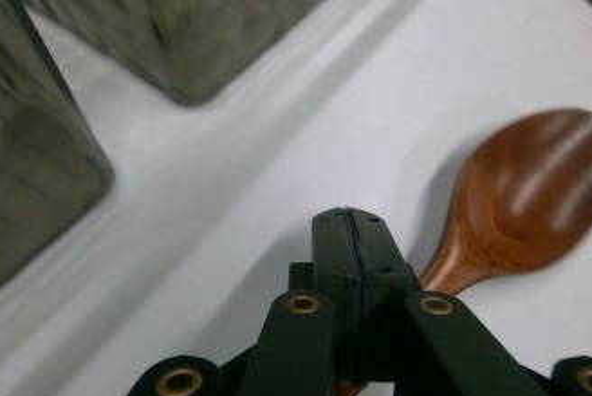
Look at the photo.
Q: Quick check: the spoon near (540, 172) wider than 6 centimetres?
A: no
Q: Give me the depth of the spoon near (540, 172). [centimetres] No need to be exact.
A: 11
